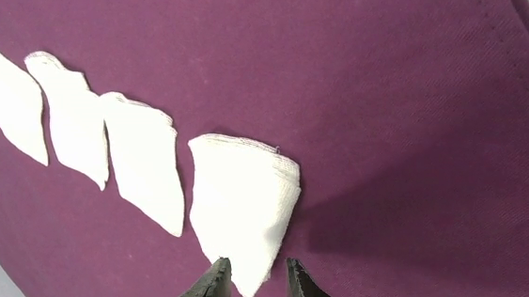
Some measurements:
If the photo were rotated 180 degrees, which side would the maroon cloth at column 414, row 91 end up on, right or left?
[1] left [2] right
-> 1
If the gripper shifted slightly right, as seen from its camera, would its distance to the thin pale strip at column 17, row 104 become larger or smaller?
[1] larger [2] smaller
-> 1
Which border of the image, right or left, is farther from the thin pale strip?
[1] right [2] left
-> 1
